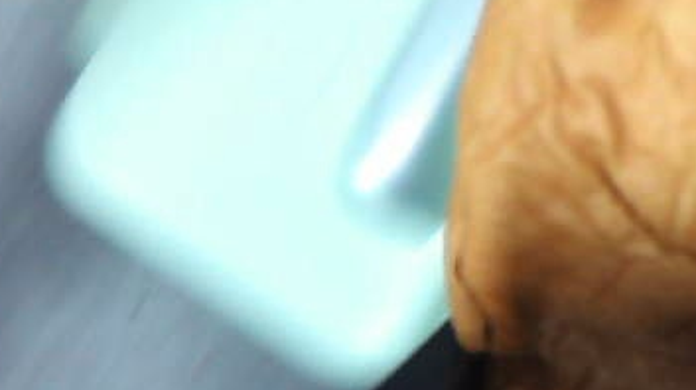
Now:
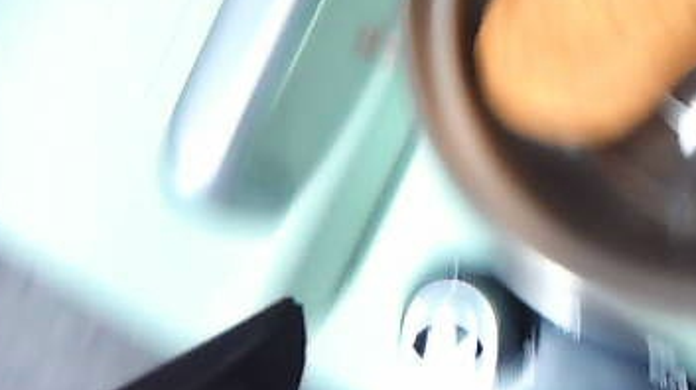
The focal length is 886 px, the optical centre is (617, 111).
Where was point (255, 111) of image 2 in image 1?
[444, 115]
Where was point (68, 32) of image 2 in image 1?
[240, 42]
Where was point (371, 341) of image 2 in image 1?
hidden
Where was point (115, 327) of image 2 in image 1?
[225, 356]
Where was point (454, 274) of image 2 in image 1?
hidden
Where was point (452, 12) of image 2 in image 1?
hidden
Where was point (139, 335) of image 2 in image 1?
[249, 365]
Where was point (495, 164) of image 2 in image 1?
out of view
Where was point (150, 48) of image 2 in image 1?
[324, 59]
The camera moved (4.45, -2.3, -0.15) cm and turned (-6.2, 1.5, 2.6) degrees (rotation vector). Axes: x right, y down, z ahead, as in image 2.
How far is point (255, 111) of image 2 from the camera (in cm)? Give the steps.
Same point in image 1: (444, 115)
Lens distortion: small
Corrected for the turn = (444, 115) rotated by (6.2, -1.5, -2.6) degrees = (417, 27)
Disparity in x = 417 - 255 = 162 px
Pixels from centre = 417 - 617 = -200 px
Depth = (focal length * move right - pixels from centre * move ahead) / disparity = (886 * 4.45 - (-200) * (-0.15)) / 162 = (3942.7 - 30) / 162 = 3912.7 / 162 = 24.2 cm
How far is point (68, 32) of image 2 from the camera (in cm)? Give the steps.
Same point in image 1: (240, 42)
Lens distortion: small
Corrected for the turn = (240, 42) rotated by (6.2, -1.5, -2.6) degrees = (202, -39)
Disparity in x = 202 - 68 = 134 px
Pixels from centre = 202 - 617 = -415 px
Depth = (focal length * move right - pixels from centre * move ahead) / disparity = (886 * 4.45 - (-415) * (-0.15)) / 134 = (3942.7 - 62.25) / 134 = 3880.45 / 134 = 29.0 cm
